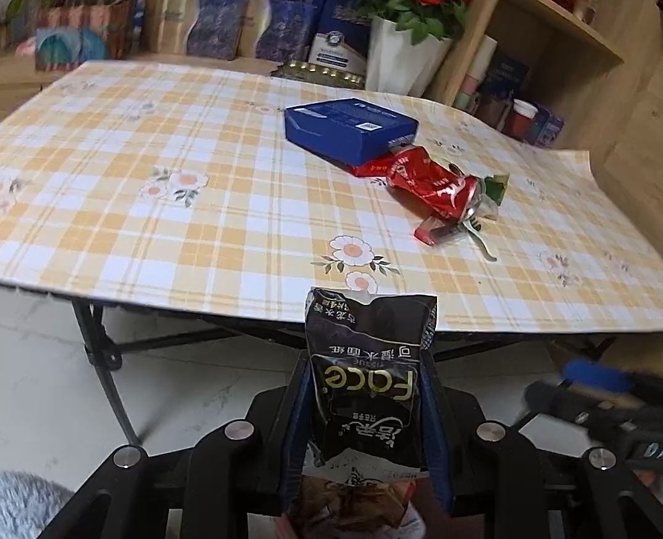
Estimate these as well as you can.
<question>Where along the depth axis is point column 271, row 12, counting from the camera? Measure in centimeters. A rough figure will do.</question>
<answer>74 cm</answer>
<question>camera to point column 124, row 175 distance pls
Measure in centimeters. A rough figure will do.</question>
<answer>32 cm</answer>
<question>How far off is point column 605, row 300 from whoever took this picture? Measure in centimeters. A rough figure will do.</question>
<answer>39 cm</answer>
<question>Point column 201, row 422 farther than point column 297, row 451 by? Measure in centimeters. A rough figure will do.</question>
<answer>57 cm</answer>
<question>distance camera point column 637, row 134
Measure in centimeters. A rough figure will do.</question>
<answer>72 cm</answer>
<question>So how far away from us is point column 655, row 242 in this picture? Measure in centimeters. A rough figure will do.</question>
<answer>67 cm</answer>
